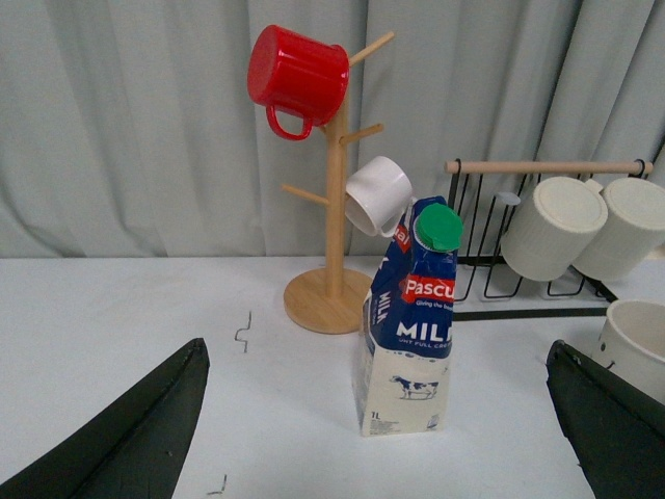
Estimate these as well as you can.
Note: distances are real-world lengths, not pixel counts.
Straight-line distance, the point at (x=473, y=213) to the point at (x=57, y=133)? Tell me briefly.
I'd say 52.7 cm.
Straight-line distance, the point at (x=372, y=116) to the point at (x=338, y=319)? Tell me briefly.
I'd say 24.2 cm.
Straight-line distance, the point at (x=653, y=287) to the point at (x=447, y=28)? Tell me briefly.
I'd say 46.2 cm.
